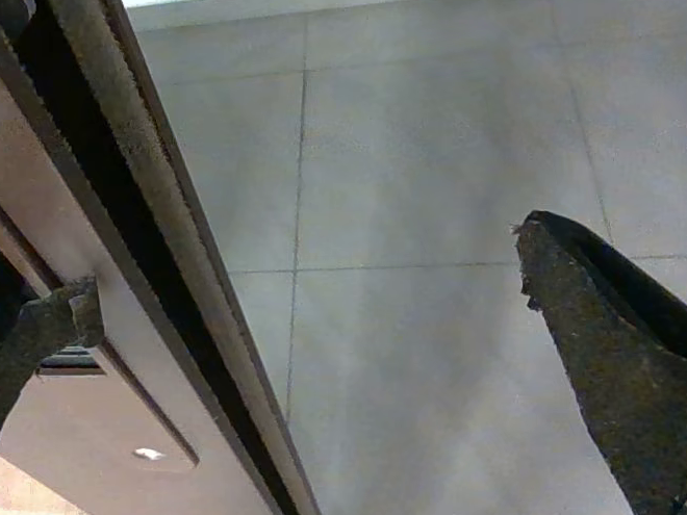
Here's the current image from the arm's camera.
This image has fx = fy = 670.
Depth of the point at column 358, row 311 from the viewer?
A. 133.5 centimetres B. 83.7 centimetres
A
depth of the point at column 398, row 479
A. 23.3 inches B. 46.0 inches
B
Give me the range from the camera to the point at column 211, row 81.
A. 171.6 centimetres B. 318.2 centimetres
A
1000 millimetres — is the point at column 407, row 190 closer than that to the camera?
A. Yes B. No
B
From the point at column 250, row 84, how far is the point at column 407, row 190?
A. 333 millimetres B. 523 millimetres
B
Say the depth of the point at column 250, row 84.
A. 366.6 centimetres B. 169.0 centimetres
B
